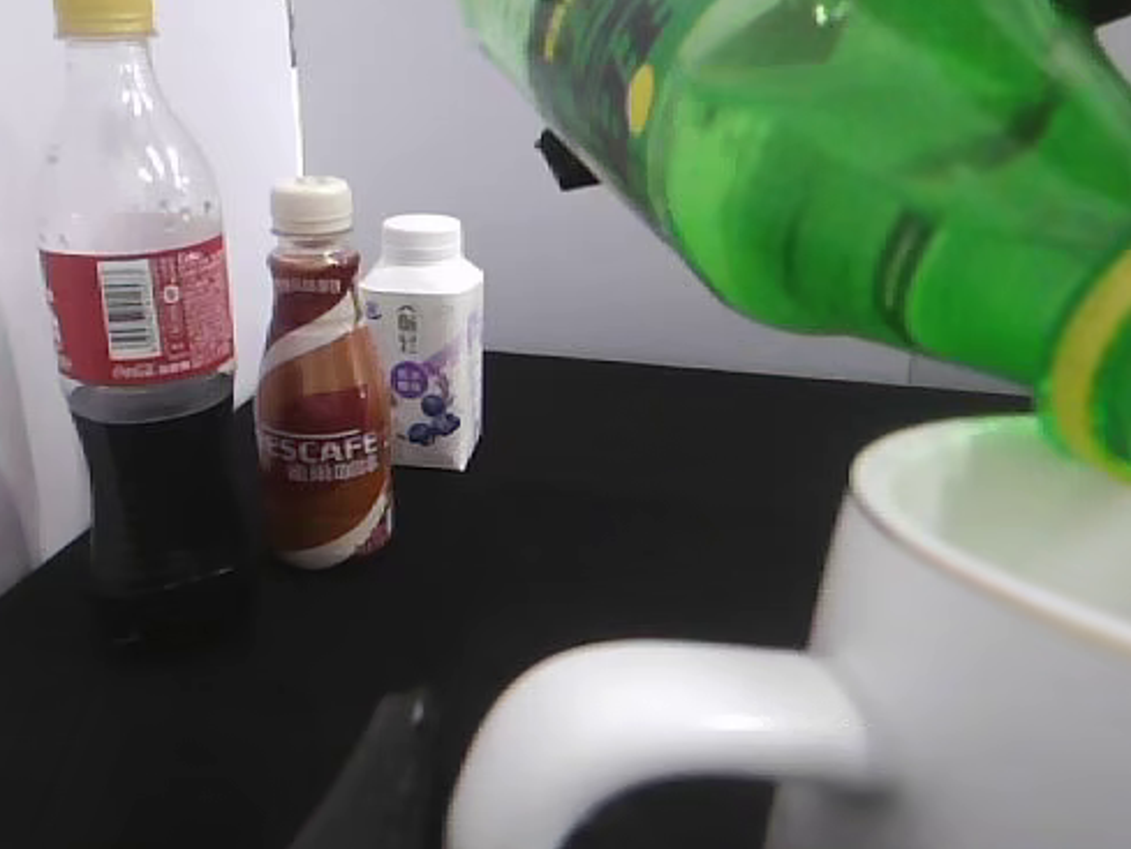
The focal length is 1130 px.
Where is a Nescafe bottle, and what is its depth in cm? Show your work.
Position in the image: (320, 394)
Opposite edges: (316, 179), (326, 567)
Apparent size = sqrt((326 - 316)^2 + (567 - 179)^2) = 388 px
Real size: about 14.7 cm
Depth = focal length * real size / apparent size = 1130 * 14.7 / 388 = 42.8 cm
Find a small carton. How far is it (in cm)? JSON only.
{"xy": [422, 336], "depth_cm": 51.4}
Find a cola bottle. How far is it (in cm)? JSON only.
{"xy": [142, 348], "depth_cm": 35.5}
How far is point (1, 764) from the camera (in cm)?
33.6
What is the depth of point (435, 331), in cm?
51.4
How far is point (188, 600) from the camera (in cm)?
39.1
